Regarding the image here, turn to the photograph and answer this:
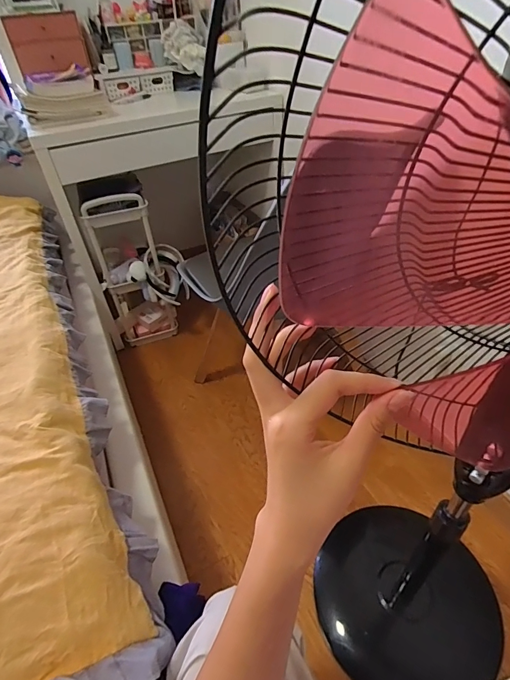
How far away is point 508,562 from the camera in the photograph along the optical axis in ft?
2.63

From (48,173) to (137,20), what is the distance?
648 mm

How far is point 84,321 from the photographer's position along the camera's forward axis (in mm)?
1005

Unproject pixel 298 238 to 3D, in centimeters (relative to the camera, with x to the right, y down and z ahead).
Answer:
(2.2, -5.1, 18.9)

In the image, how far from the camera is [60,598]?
1.331ft

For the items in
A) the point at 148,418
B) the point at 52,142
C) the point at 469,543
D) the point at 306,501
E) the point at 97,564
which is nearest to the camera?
the point at 306,501

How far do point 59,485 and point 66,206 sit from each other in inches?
33.05

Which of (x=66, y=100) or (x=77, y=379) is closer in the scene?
(x=77, y=379)

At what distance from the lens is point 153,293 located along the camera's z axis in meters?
1.29

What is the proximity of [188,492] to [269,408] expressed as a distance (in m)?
0.87

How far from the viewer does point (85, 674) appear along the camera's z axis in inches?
14.98

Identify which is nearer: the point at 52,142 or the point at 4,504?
the point at 4,504

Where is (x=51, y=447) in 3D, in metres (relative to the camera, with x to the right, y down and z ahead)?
(-0.289, 0.153, 0.538)

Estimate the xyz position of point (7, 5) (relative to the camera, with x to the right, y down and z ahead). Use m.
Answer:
(-0.647, -0.876, 0.995)

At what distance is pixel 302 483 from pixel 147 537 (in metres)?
0.40

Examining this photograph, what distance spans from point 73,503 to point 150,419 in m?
0.72

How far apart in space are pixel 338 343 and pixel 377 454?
0.87 meters

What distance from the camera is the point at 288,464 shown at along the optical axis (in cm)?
21.9

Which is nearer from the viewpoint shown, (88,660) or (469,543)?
(88,660)

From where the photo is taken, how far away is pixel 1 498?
47.9 centimetres

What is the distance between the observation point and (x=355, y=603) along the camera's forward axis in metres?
1.09

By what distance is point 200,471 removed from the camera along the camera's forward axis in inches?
40.79

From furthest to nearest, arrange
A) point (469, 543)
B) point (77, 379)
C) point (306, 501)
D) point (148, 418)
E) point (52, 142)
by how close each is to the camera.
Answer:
1. point (148, 418)
2. point (52, 142)
3. point (469, 543)
4. point (77, 379)
5. point (306, 501)
